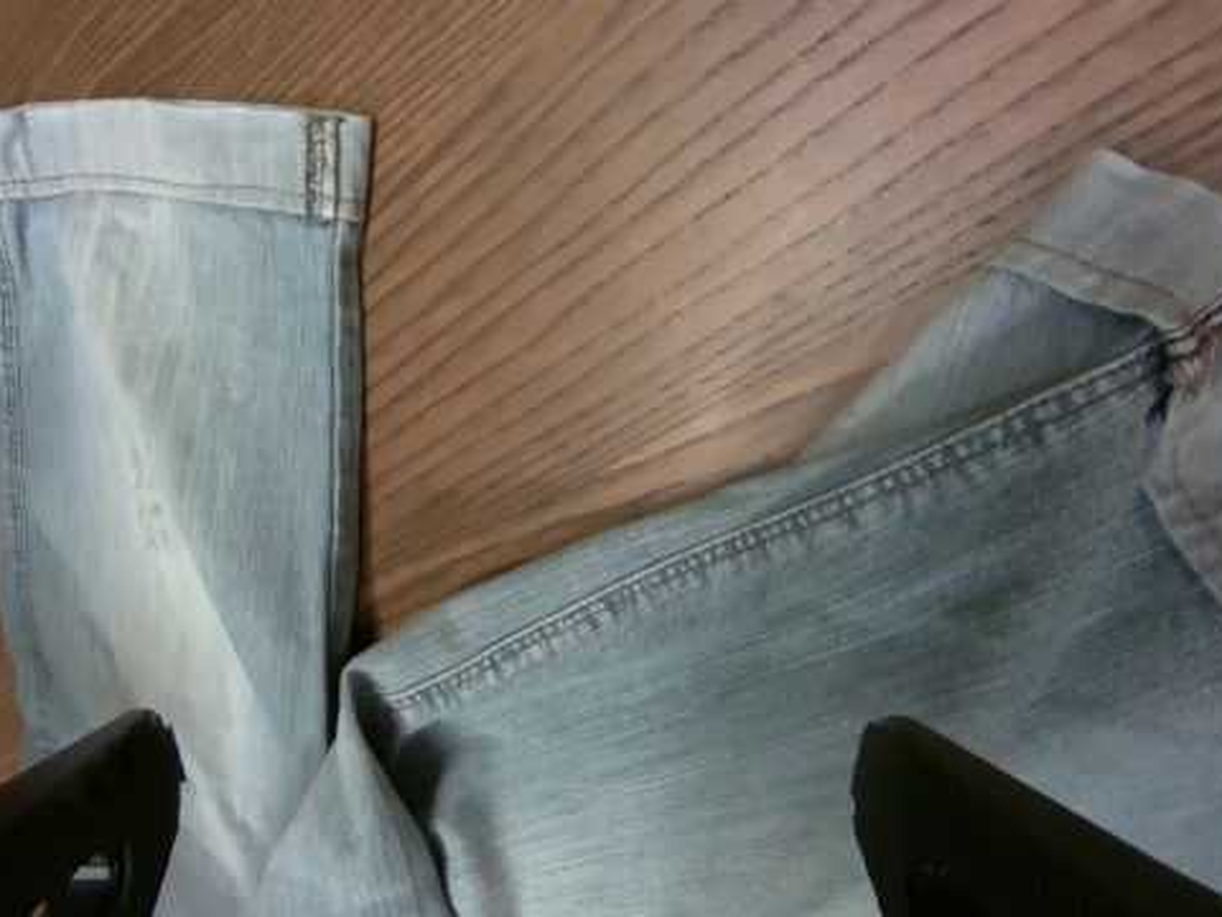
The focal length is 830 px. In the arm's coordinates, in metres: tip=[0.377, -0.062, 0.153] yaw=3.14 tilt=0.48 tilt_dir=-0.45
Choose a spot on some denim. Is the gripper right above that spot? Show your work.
Denim: at (1027, 569)
Spot straight below the gripper: (754, 461)
Gap right in the image ≈ 0.070 m
Gap up in the image ≈ -0.019 m
Image right, in the arm's axes = (cos(yaw), sin(yaw)) = (cos(3.14), sin(3.14)) = (-1.000, 0.002)
Image up, in the arm's axes = (-sin(yaw), cos(yaw)) = (-0.002, -1.000)
Move = gap right · image right + gap up · image up = 0.070 · (-1.000, 0.002) + (-0.019) · (-0.002, -1.000) = (-0.070, 0.019) m
Target = tip + move = (0.377, -0.062) + (-0.070, 0.019) = (0.307, -0.043) m
Distance to move = √((-0.070)² + 0.019²) = 0.073 m
Lined up (within 0.02 m)? 0.073 ≥ 0.02, so no
